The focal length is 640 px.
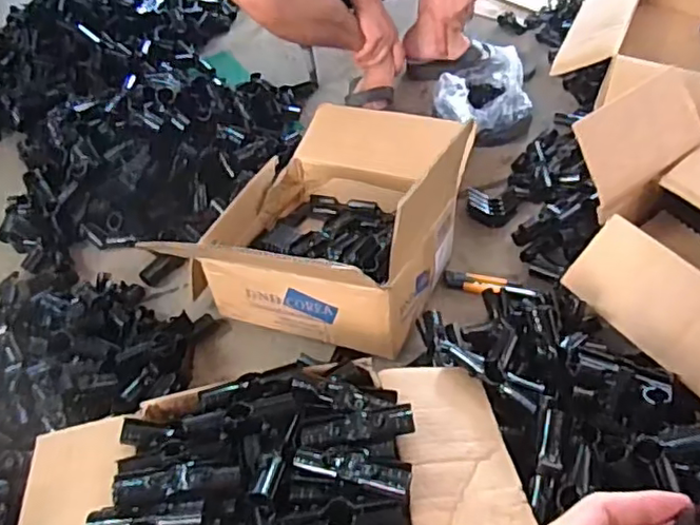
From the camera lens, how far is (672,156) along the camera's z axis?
3.407 feet

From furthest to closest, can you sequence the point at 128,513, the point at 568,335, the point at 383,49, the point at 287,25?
the point at 383,49, the point at 287,25, the point at 568,335, the point at 128,513

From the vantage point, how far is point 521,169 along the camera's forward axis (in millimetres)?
1240

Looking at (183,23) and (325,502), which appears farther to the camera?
(183,23)

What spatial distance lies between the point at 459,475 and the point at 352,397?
0.154m

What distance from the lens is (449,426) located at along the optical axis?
0.784m

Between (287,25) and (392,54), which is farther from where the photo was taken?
(392,54)

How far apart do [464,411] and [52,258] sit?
2.694 ft

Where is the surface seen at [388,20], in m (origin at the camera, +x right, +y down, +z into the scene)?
(0.082, -0.512, 1.361)

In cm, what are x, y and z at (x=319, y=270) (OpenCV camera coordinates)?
(-4.3, 1.1, 91.8)

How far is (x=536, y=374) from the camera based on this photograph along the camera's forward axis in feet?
2.815

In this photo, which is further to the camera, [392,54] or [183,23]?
[183,23]

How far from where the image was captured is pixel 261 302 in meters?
0.974

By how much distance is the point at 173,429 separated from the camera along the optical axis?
0.787 meters

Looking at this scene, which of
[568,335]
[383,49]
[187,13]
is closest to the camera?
[568,335]

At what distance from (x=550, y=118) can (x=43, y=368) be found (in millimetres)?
1065

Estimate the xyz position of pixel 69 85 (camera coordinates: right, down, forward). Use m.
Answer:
(-0.651, -0.409, 1.493)

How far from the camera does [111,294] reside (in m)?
1.078

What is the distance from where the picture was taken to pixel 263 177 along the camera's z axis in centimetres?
112.0

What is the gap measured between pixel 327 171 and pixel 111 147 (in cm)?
41.9

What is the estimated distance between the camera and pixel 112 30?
156.4 centimetres

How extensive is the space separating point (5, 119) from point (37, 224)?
0.432m

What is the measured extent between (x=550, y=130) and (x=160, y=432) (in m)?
0.966
